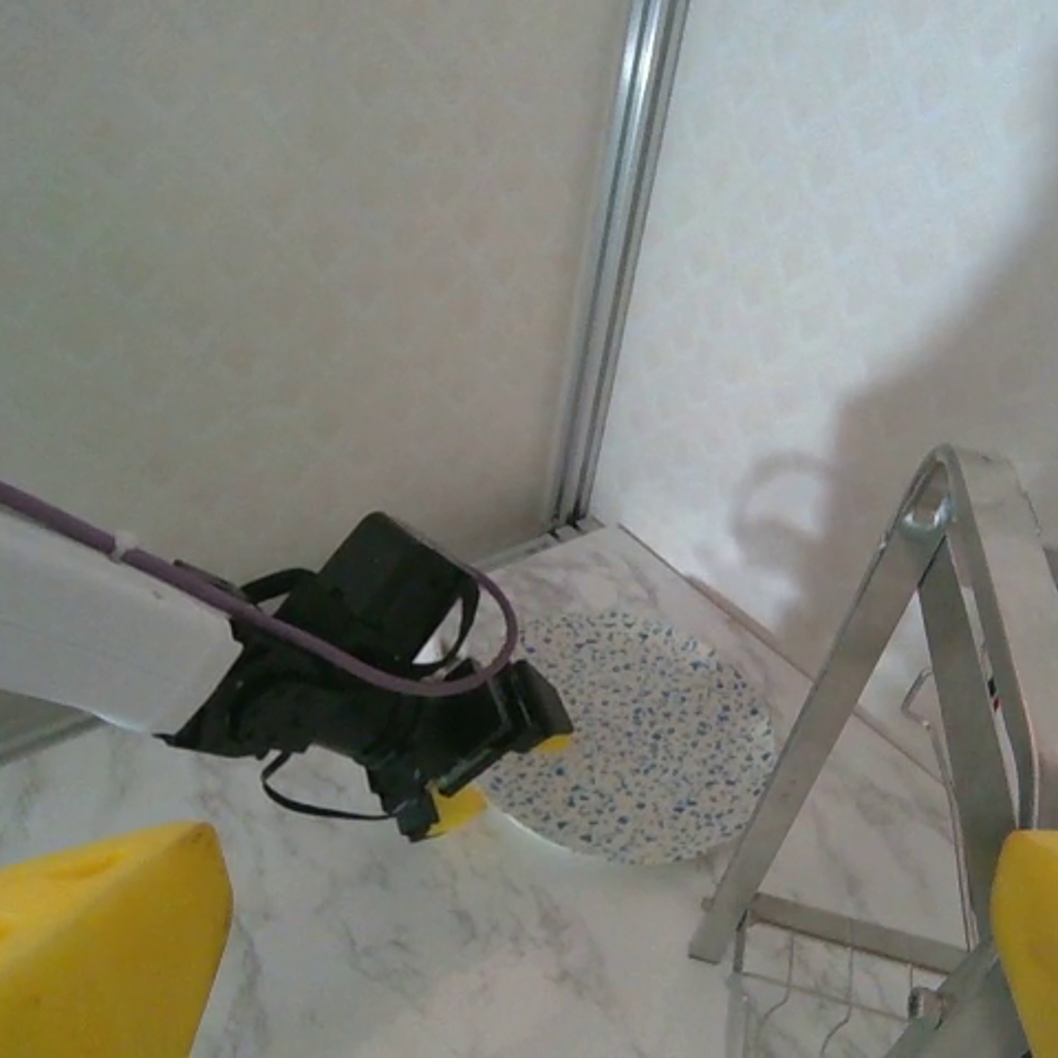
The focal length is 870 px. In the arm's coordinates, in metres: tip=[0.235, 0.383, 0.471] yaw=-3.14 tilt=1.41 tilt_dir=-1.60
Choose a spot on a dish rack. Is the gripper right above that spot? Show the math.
Dish rack: at (854, 664)
Going straight down, the gripper lands: below the picture
Error right in the picture ≈ 0.135 m
Error up in the picture ≈ 0.232 m
Picture right, in the arm's axes = (cos(yaw), sin(yaw)) = (cos(-3.14), sin(-3.14)) = (-1.000, -0.002)
Picture up, in the arm's axes = (-sin(yaw), cos(yaw)) = (0.002, -1.000)
Move = error right × picture right + error up × picture up = 0.135 × (-1.000, -0.002) + 0.232 × (0.002, -1.000) = (-0.135, -0.232) m
Target = tip + move = (0.235, 0.383) + (-0.135, -0.232) = (0.100, 0.151) m
Length of the move = √((-0.135)² + (-0.232)²) = 0.268 m
Lined up (within 0.02 m)? 0.268 ≥ 0.02, so no
